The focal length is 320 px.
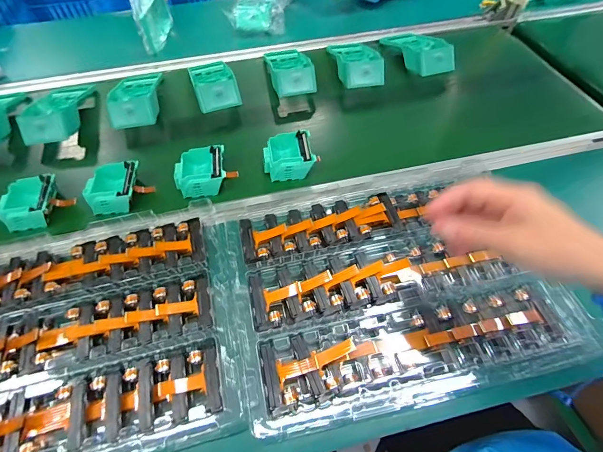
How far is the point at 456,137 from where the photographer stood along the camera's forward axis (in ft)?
3.768

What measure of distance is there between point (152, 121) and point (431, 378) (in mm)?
605

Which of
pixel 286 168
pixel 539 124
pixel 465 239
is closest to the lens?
pixel 465 239

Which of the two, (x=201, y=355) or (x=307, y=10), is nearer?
(x=201, y=355)

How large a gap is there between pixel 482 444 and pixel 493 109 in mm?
909

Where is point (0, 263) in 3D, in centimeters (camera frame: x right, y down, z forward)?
(-39.1, 4.9, 39.7)

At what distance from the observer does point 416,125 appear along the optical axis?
1.192 metres

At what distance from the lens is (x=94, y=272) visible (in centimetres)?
38.5

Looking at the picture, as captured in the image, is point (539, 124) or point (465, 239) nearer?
point (465, 239)

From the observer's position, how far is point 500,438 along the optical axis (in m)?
0.405

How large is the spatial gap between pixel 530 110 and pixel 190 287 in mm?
957

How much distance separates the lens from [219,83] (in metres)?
0.593

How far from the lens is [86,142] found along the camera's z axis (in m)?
0.589

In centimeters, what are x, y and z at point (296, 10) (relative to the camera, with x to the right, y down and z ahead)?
(-1.5, -61.4, 90.8)

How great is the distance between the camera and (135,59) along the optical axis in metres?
0.932

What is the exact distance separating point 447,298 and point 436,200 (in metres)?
0.141

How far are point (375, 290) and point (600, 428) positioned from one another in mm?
986

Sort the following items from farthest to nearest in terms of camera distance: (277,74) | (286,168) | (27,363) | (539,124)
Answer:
1. (539,124)
2. (277,74)
3. (286,168)
4. (27,363)

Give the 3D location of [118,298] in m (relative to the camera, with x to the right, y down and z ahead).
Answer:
(-0.218, 0.086, 0.368)

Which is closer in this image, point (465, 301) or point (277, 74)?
point (465, 301)

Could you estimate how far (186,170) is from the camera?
506mm

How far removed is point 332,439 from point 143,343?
232 millimetres

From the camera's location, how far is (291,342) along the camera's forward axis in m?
0.338
